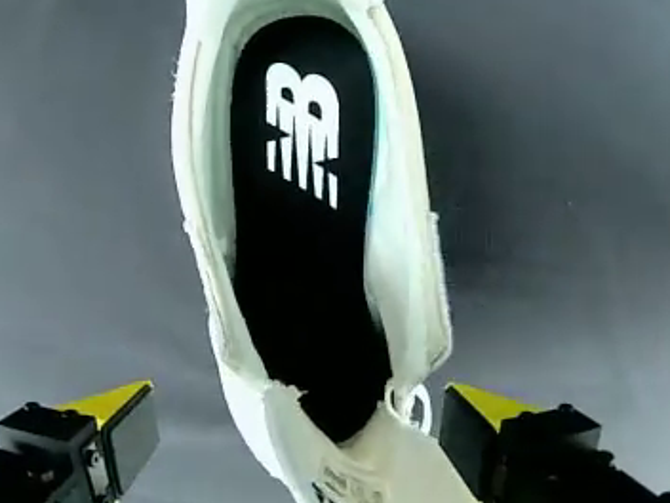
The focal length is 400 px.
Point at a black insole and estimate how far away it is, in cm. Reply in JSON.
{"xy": [303, 79], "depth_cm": 14.6}
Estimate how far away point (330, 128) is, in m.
0.152
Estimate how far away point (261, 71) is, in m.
0.146
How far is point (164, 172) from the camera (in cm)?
20.1
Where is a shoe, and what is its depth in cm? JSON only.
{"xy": [295, 126], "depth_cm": 15.4}
